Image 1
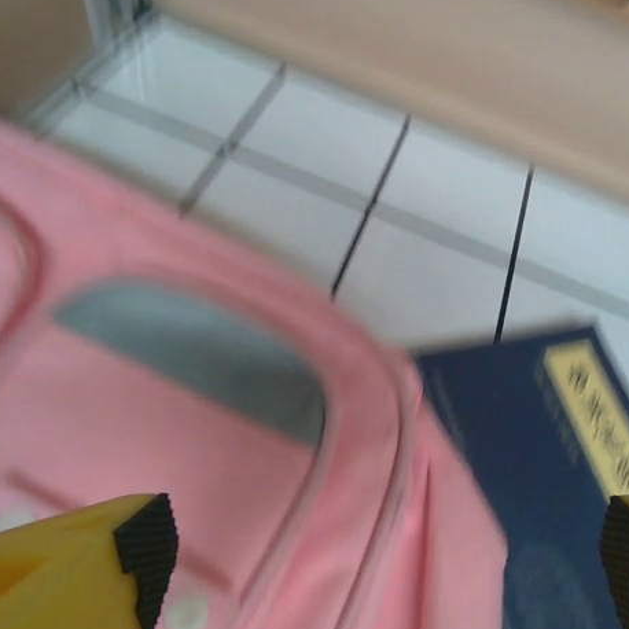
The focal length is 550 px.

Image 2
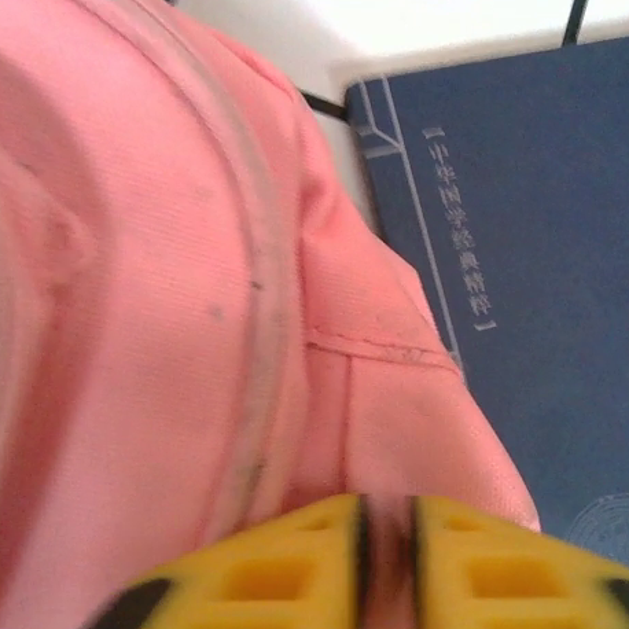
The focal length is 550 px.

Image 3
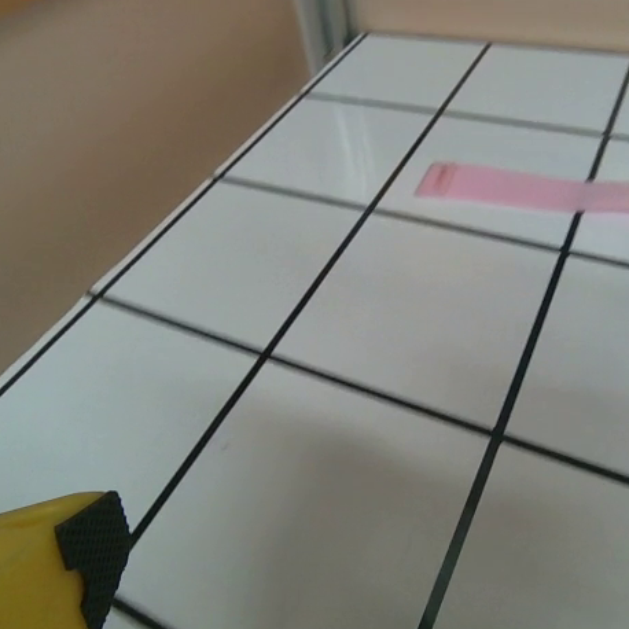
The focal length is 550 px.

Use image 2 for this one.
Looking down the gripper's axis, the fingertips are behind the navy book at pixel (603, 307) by 4.8 centimeters.
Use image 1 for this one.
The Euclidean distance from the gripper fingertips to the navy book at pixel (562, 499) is 20.6 centimeters.
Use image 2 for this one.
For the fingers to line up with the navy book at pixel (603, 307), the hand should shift 5.1 centimeters right.
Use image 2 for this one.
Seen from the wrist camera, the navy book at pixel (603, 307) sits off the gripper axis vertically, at 1.9 centimeters up.
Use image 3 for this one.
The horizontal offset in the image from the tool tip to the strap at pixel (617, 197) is 11.6 centimeters right.
